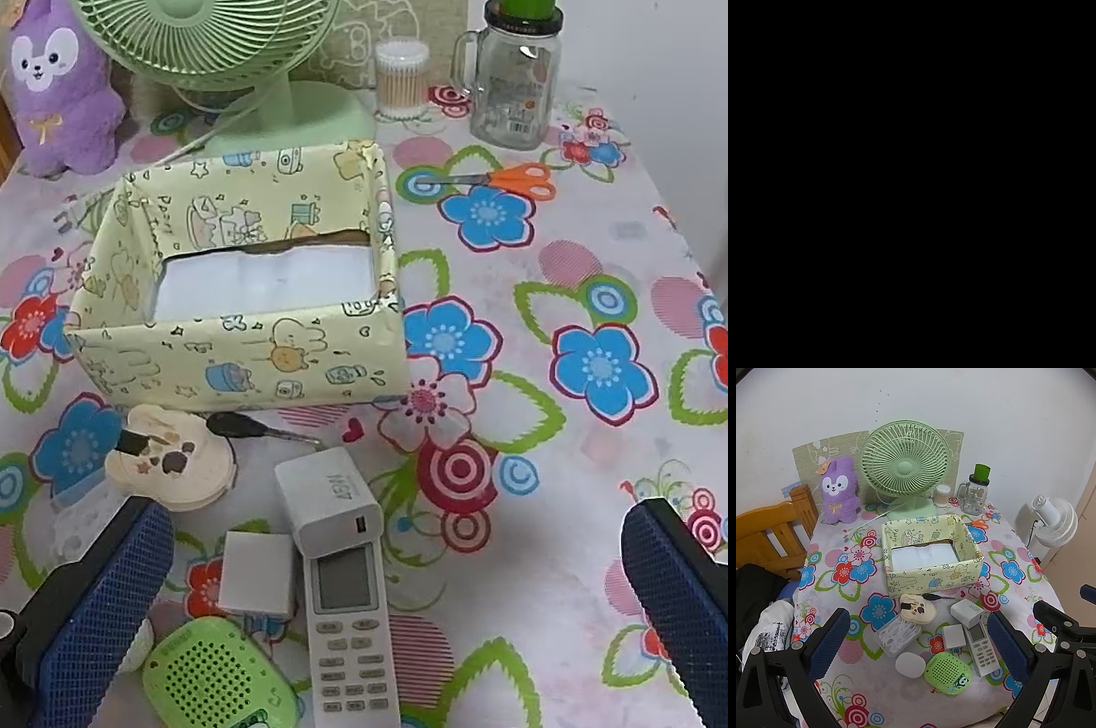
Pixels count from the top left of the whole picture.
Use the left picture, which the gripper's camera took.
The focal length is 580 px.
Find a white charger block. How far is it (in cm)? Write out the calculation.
Position in the image: (328, 489)
Edges: (289, 514), (370, 487)
Size in pixels = sqrt((370 - 289)^2 + (514 - 487)^2) = 85 px
True size ≈ 4.5 cm
Distance = focal length * true size / size in pixels = 580 * 4.5 / 85 = 30.7 cm
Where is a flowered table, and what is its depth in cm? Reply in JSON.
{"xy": [590, 602], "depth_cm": 29.5}
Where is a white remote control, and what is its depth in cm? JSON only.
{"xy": [349, 626], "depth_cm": 27.7}
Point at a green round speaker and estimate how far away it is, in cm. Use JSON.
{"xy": [219, 696], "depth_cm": 26.0}
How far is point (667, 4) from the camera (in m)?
0.542
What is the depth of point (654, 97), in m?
0.650
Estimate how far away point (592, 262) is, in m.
0.449
